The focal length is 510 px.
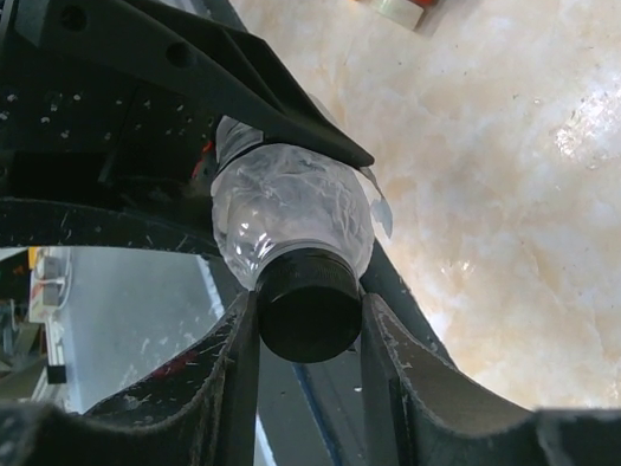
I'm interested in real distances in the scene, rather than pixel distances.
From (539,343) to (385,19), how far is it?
210mm

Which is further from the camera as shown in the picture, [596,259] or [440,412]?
[596,259]

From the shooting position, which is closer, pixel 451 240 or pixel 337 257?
pixel 337 257

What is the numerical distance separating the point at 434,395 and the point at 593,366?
15.5 centimetres

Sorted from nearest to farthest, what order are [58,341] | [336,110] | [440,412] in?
[440,412] → [336,110] → [58,341]

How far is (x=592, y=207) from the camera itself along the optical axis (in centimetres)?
20.5

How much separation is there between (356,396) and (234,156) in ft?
0.56

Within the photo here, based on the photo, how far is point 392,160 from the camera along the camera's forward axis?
295mm

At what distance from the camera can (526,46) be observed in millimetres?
235

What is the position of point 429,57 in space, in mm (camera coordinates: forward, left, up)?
(281, -66, 97)

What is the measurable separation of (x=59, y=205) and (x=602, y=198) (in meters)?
0.21

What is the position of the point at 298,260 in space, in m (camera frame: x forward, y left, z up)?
(0.144, 0.003, -0.008)

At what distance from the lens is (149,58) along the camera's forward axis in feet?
0.53

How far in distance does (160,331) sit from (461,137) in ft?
1.18

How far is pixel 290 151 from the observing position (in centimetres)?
18.0

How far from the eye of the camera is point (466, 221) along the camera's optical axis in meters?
0.25

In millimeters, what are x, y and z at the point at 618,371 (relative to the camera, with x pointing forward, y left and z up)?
(191, -118, -53)

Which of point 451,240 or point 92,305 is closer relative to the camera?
point 451,240

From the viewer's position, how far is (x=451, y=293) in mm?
255

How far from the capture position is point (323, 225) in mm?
160

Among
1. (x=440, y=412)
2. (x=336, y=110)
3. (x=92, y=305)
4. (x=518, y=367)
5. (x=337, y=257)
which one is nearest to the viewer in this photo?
(x=440, y=412)

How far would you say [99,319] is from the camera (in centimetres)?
64.6

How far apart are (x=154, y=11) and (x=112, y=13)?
24mm
